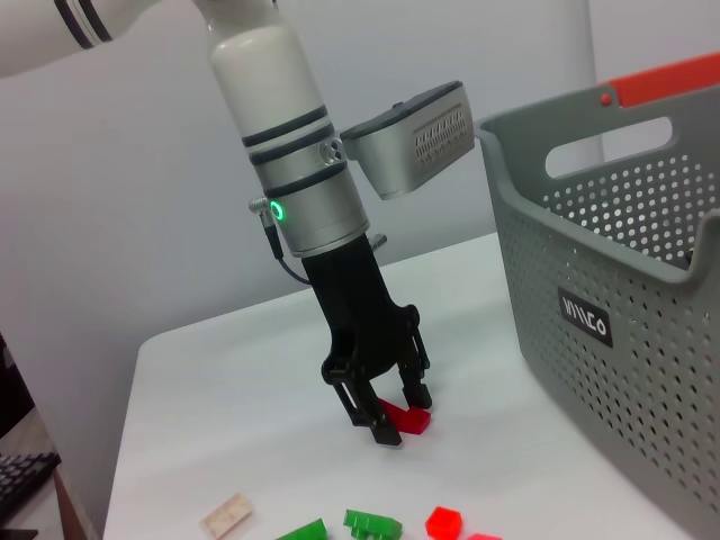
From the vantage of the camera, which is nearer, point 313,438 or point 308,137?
point 308,137

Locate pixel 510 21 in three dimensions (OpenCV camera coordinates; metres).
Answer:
(0.165, -0.288, 0.791)

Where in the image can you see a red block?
(413, 420)

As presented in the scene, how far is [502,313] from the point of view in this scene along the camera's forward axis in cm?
62.9

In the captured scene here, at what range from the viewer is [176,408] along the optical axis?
0.609 metres

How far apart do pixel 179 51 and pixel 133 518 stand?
475 mm

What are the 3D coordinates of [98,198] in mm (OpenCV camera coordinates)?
(-294, -81, 752)

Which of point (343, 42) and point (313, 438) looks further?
point (343, 42)

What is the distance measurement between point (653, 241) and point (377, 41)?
1.256ft

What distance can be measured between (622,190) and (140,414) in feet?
1.498

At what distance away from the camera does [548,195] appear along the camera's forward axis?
1.777 ft

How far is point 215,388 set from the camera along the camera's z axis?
62.5cm

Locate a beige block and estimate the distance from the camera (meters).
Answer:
(227, 514), 0.453 meters

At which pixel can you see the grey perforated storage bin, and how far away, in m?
(641, 326), 0.328 m

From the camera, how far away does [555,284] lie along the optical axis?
41.1 centimetres

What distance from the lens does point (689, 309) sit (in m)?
0.288

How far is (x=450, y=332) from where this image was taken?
618 mm

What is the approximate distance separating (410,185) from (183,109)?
0.430 metres

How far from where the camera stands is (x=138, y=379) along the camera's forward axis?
68.1 cm

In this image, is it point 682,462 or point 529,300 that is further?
point 529,300
